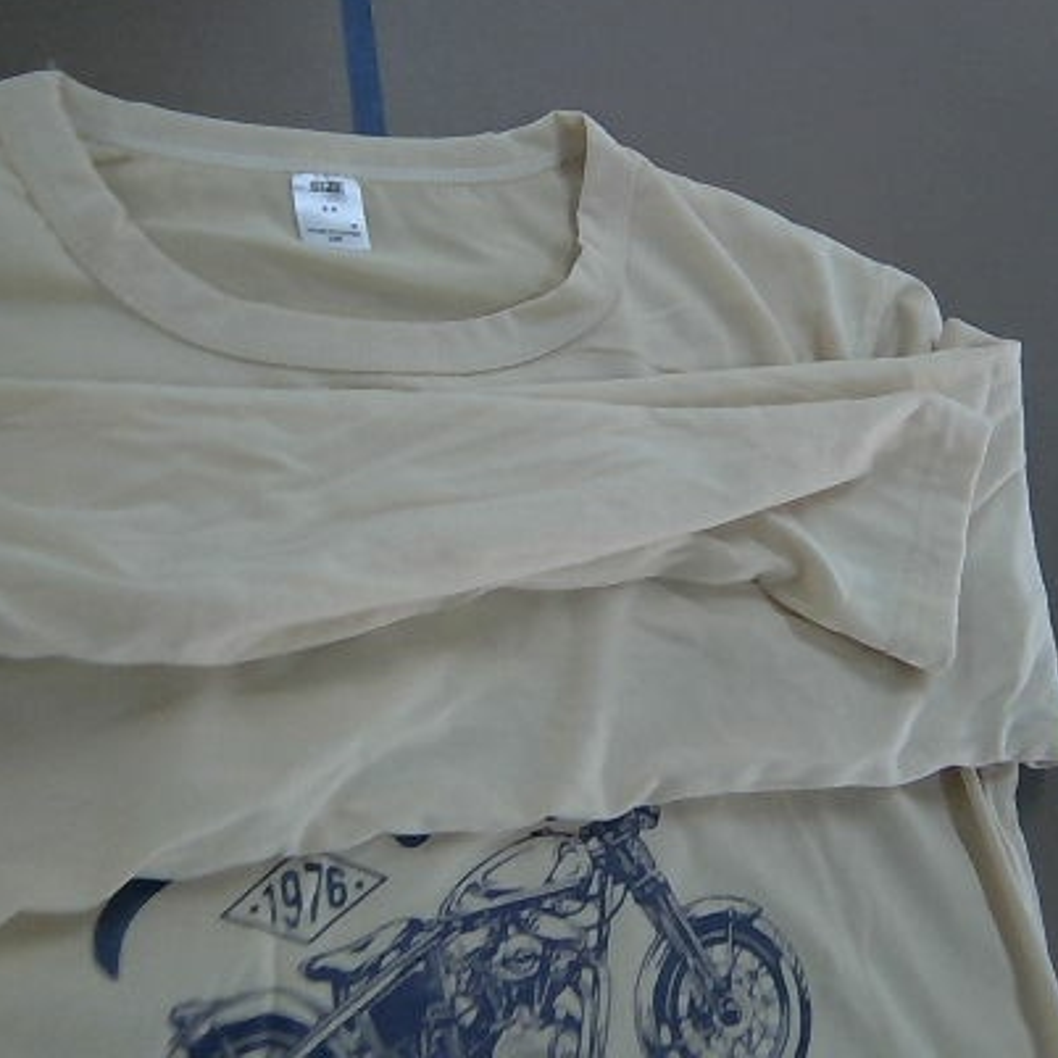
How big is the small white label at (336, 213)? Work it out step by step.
Physical size ≈ 2.0 cm
Edge pixels: (296, 213), (364, 213)
Size in the image = 364 − 296 = 68 px
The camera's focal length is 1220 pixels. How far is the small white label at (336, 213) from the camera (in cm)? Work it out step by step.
Depth = focal length × physical size / size in the image = 1220 × 2.0 / 68 = 35.9 cm
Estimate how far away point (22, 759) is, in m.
0.275
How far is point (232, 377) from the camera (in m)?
0.334
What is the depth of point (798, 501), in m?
0.382
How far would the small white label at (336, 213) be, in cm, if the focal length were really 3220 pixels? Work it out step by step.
Depth = focal length × physical size / size in the image = 3220 × 2.0 / 68 = 94.7 cm
